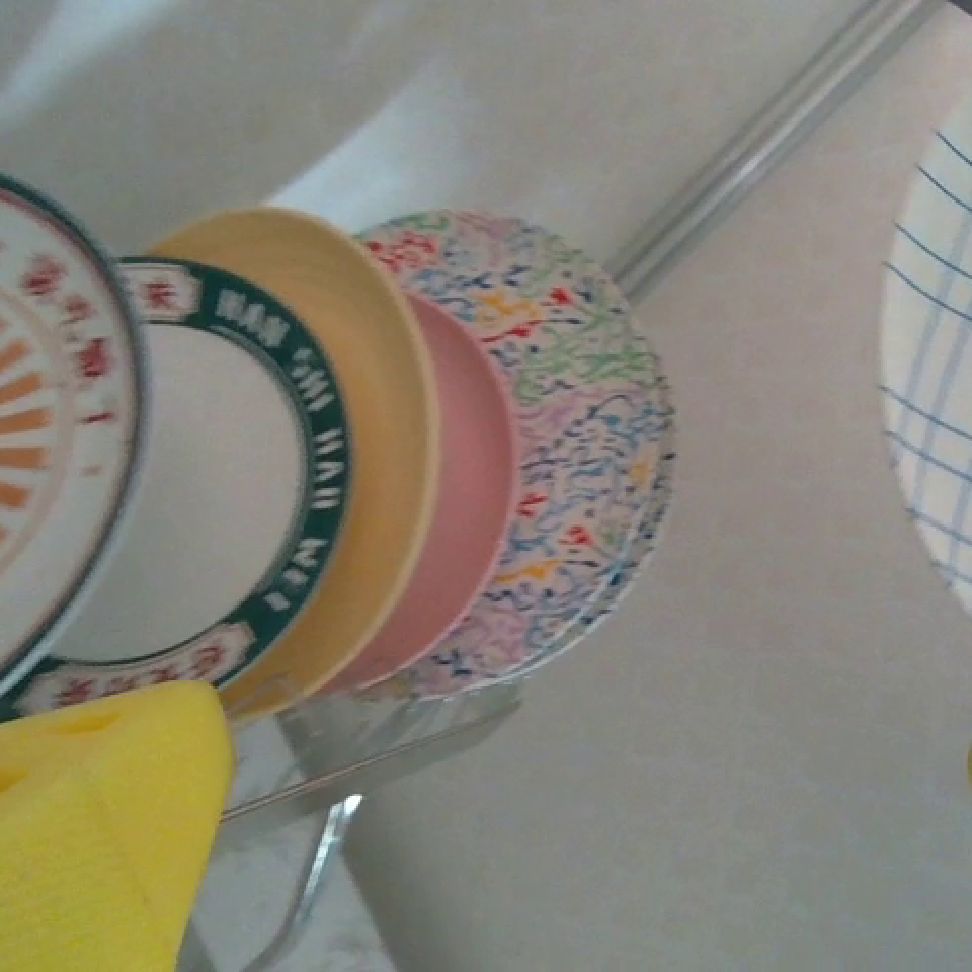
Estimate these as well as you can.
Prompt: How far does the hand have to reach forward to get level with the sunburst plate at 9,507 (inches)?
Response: 4.3 in.

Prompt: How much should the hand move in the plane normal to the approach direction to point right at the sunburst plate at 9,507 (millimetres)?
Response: Move 160 mm left and 37 mm down.

